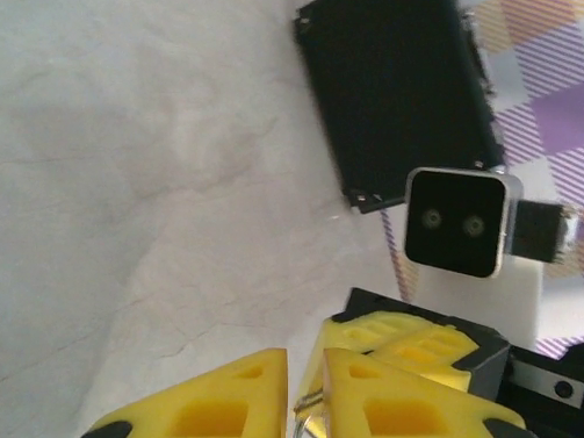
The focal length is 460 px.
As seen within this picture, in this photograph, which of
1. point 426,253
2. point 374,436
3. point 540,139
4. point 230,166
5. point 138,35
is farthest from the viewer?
point 540,139

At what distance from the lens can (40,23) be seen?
32.3 centimetres

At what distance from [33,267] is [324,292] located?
33.5cm

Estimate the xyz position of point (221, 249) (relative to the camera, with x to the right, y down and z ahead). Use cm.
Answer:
(-6.5, 2.7, 42.2)

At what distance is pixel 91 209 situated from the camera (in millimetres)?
325

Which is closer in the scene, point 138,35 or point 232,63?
point 138,35

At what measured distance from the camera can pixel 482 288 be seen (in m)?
0.192

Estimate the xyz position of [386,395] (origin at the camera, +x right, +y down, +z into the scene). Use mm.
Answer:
(15, 27, 71)

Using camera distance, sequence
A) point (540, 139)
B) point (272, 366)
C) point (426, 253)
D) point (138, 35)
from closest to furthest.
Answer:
point (272, 366) → point (426, 253) → point (138, 35) → point (540, 139)

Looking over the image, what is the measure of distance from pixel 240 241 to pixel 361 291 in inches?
9.76

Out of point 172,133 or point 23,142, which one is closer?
point 23,142

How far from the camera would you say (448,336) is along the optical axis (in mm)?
152

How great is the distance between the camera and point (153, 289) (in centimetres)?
35.2

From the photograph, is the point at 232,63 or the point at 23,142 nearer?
the point at 23,142

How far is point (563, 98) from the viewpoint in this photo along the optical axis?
0.642 metres

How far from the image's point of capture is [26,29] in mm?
314

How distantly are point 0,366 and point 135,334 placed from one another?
89 mm

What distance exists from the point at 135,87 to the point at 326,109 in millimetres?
304

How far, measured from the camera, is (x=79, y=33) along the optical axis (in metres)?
0.349

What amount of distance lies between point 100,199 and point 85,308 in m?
0.078

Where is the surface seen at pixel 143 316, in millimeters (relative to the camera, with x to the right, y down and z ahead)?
(-109, 72, 341)

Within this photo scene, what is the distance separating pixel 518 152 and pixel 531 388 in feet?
1.943

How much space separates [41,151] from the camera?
0.999 ft
